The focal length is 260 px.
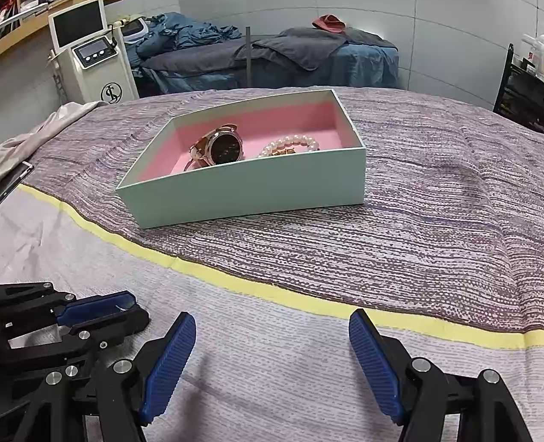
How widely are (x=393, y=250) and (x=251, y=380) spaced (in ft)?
0.385

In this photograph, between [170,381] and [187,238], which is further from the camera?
[187,238]

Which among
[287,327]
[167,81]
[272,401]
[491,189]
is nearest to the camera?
[272,401]

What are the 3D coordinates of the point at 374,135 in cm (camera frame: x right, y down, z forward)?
(11.5, -9.9, 27.3)

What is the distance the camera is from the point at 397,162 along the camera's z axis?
0.228m

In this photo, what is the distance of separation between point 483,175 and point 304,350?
23.7 centimetres

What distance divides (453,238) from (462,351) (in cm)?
8.3

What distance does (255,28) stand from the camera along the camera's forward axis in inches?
60.98

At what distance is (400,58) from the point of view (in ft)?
3.404

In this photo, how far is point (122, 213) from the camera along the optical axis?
0.245 metres

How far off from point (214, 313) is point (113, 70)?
5.125 feet

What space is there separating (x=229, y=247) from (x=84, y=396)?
5.49 inches

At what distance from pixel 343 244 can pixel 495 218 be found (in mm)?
136

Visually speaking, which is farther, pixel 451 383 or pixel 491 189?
pixel 491 189

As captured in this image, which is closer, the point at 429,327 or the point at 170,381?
the point at 170,381

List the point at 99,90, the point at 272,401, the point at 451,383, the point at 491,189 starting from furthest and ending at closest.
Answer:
1. the point at 99,90
2. the point at 491,189
3. the point at 272,401
4. the point at 451,383

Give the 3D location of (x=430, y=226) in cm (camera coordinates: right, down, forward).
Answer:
(11.6, 0.2, 16.8)

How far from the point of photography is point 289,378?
111mm

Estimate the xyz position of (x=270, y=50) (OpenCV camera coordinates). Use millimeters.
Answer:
(-7, -586, 763)

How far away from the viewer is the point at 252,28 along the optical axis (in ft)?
5.108

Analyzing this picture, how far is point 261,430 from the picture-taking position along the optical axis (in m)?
0.091

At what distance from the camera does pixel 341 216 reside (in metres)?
0.190

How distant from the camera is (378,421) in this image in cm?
8.5
